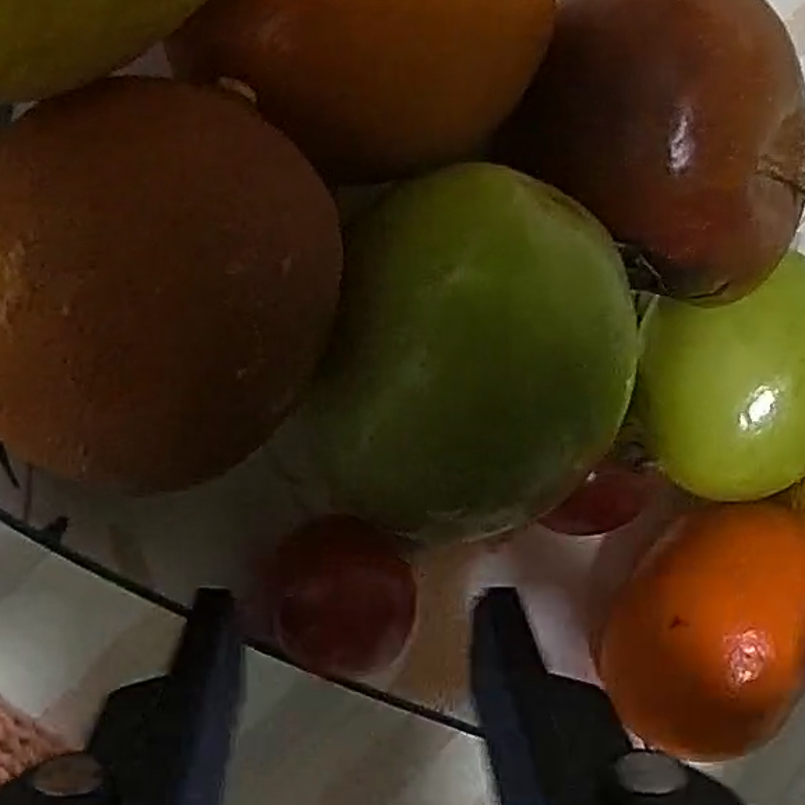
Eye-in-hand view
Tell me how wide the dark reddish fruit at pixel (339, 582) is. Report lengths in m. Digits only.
0.024
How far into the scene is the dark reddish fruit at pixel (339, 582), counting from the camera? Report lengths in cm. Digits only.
12.7
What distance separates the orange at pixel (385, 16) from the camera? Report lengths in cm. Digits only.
10.7
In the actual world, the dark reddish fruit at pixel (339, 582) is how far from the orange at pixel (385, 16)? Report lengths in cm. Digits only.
8.1
